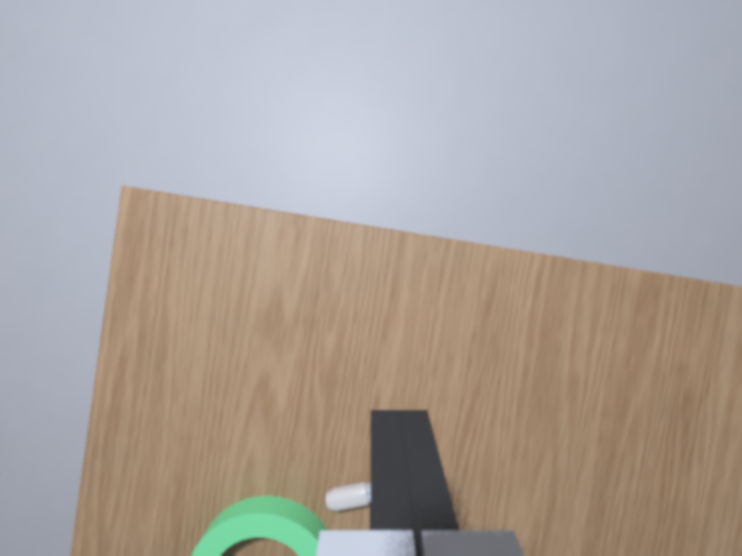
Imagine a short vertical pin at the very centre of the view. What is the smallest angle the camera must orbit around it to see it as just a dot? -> 2°
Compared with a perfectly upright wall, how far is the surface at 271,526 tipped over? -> 90°
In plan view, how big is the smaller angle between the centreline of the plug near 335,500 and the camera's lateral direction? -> 11°
